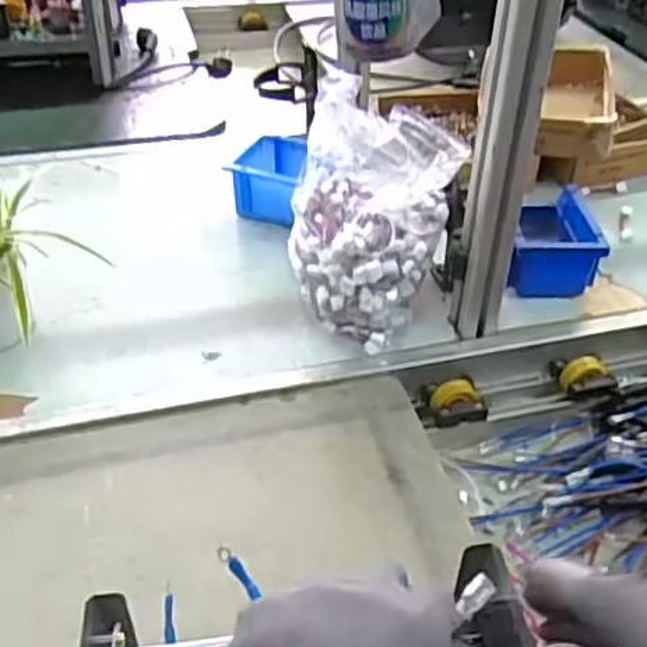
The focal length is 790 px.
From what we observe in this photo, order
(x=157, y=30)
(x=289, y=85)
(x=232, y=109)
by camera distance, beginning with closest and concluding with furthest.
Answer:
1. (x=289, y=85)
2. (x=232, y=109)
3. (x=157, y=30)

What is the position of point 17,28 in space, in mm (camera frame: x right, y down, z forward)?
(-456, -440, 1194)

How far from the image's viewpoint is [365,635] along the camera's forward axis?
290mm

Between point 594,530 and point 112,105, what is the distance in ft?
3.134

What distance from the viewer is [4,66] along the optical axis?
125.2 centimetres

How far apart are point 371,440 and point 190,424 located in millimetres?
165

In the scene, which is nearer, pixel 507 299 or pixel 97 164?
pixel 507 299

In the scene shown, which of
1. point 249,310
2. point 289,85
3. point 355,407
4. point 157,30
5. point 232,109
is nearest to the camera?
point 355,407

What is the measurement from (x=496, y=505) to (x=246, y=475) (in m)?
0.244

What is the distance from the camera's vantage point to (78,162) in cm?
108.3

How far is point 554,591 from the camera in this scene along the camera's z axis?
343 mm

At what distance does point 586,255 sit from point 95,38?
2.628 ft

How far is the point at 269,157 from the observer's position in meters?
1.005

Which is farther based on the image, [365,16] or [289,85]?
[289,85]

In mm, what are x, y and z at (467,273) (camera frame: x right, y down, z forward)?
(141, -49, 768)

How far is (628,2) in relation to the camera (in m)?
1.611

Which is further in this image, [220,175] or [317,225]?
[220,175]

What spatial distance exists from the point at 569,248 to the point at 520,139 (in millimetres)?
194

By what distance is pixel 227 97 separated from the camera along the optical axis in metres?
1.261

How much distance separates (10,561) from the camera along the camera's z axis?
0.612m

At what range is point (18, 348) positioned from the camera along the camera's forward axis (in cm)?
79.8

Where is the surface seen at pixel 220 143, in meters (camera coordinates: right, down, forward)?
(-0.150, -0.263, 1.155)

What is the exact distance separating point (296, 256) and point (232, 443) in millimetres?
209
